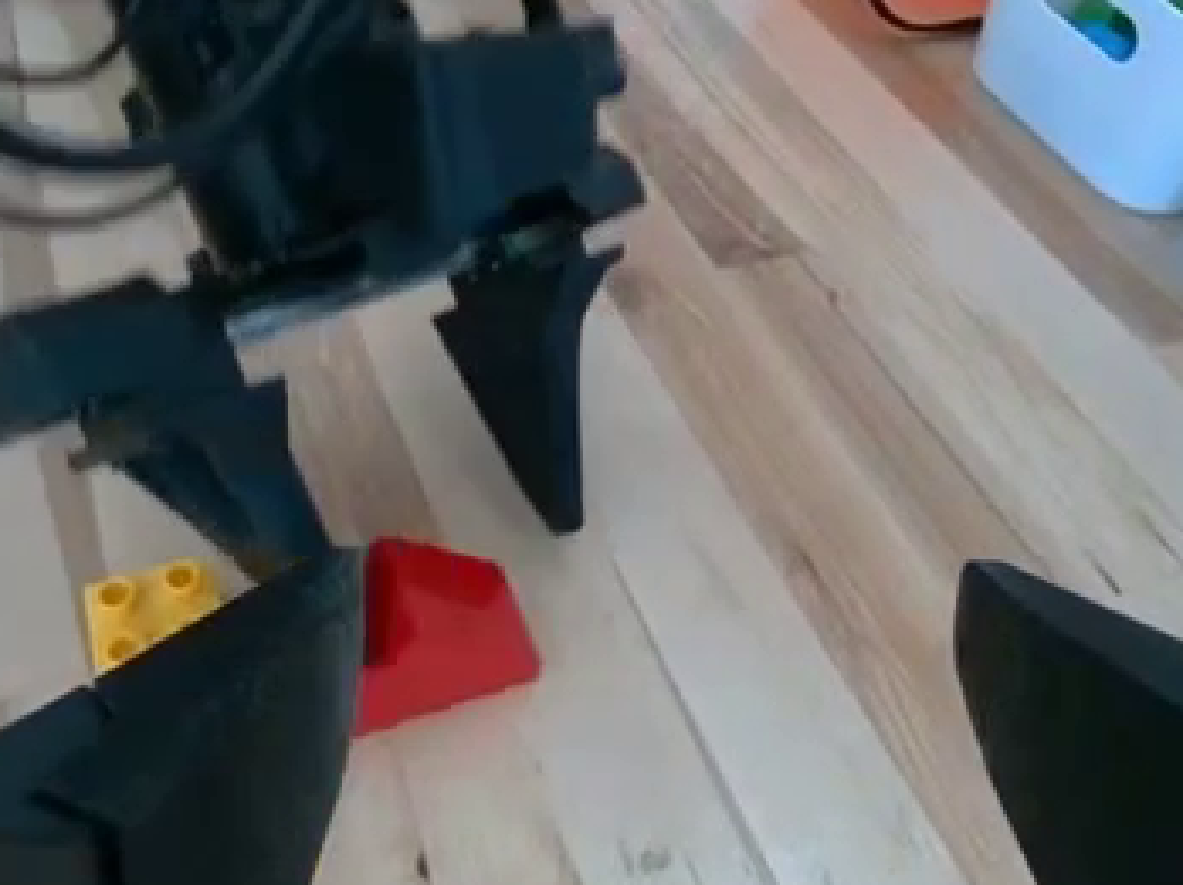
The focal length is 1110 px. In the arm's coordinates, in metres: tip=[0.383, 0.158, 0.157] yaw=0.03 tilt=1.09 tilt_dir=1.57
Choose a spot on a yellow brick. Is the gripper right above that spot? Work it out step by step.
Yellow brick: at (140, 605)
Spot straight below the gripper: below the picture
Gap right in the picture ≈ -0.106 m
Gap up in the picture ≈ 0.086 m
Picture right, in the arm's axes = (cos(yaw), sin(yaw)) = (cos(0.03), sin(0.03)) = (1.000, 0.030)
Picture up, in the arm's axes = (-sin(yaw), cos(yaw)) = (-0.030, 1.000)
Move = gap right · picture right + gap up · picture up = -0.106 · (1.000, 0.030) + 0.086 · (-0.030, 1.000) = (-0.109, 0.083) m
Target = tip + move = (0.383, 0.158) + (-0.109, 0.083) = (0.274, 0.241) m
Distance to move = √((-0.109)² + 0.083²) = 0.137 m
Lined up (within 0.02 m)? 0.137 ≥ 0.02, so no
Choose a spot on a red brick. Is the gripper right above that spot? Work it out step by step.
Red brick: at (435, 632)
Spot straight below the gripper: below the picture
Gap right in the picture ≈ -0.034 m
Gap up in the picture ≈ 0.080 m
Picture right, in the arm's axes = (cos(yaw), sin(yaw)) = (cos(0.03), sin(0.03)) = (1.000, 0.030)
Picture up, in the arm's axes = (-sin(yaw), cos(yaw)) = (-0.030, 1.000)
Move = gap right · picture right + gap up · picture up = -0.034 · (1.000, 0.030) + 0.080 · (-0.030, 1.000) = (-0.036, 0.079) m
Target = tip + move = (0.383, 0.158) + (-0.036, 0.079) = (0.347, 0.237) m
Distance to move = √((-0.036)² + 0.079²) = 0.087 m
Lined up (within 0.02 m)? 0.087 ≥ 0.02, so no
